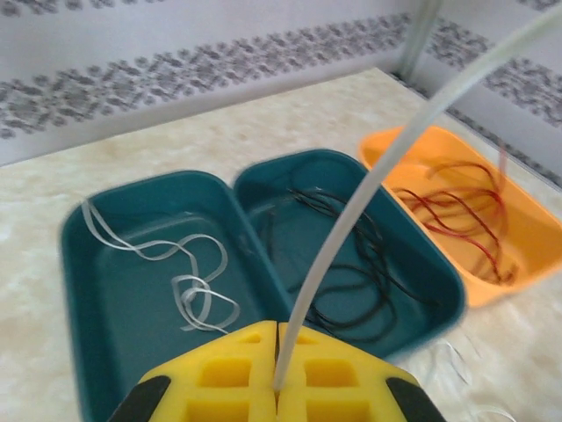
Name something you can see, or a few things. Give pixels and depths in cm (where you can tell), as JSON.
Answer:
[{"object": "thin white cable", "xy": [369, 180]}, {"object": "orange plastic bin", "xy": [536, 237], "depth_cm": 39.9}]

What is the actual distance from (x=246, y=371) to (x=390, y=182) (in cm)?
45.6

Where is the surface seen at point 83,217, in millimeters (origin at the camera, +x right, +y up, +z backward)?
(-185, -4, -332)

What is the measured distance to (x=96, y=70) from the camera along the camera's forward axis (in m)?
0.430

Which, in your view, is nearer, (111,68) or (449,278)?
(449,278)

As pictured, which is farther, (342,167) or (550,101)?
(550,101)

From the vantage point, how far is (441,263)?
0.334m

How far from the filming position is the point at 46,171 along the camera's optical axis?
1.451 feet

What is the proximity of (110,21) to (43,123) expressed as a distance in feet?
0.506

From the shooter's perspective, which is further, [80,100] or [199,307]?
[80,100]

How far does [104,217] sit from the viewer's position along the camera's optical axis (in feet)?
1.166

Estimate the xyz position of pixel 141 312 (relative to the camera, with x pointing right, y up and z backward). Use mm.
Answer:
(-129, -95, -333)

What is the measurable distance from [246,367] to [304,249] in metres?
0.334

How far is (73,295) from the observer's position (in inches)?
10.88

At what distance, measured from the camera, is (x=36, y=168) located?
1.459ft

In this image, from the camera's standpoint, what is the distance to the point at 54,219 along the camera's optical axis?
0.397 m

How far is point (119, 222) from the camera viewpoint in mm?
371

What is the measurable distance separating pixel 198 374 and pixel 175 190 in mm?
331
